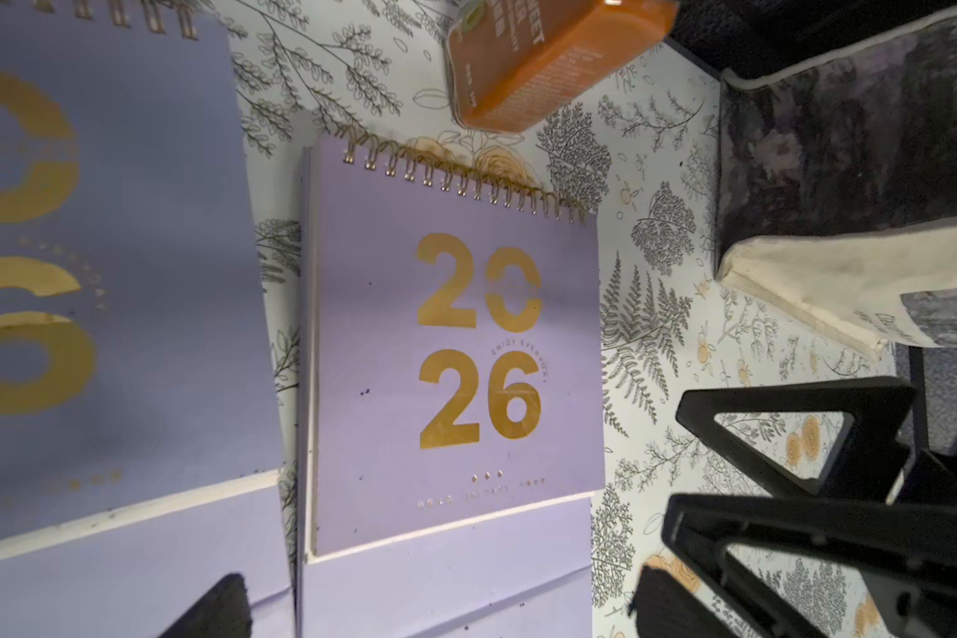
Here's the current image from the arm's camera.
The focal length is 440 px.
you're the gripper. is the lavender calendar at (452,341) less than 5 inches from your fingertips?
Yep
